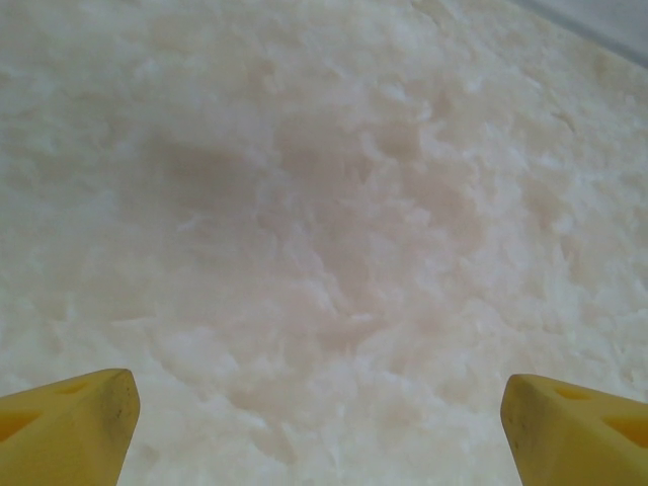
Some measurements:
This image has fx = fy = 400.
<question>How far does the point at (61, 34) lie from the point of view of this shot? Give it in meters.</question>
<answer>Depth: 0.24 meters.</answer>
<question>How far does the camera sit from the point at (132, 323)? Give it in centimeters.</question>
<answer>Estimated at 21 centimeters.</answer>
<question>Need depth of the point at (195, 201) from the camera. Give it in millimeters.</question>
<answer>Around 240 millimeters.</answer>
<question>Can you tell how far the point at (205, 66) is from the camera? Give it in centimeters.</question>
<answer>Roughly 27 centimeters from the viewpoint.</answer>
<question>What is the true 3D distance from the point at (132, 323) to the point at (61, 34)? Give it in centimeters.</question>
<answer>Roughly 19 centimeters.</answer>
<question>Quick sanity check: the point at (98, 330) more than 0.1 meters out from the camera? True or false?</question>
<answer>true</answer>
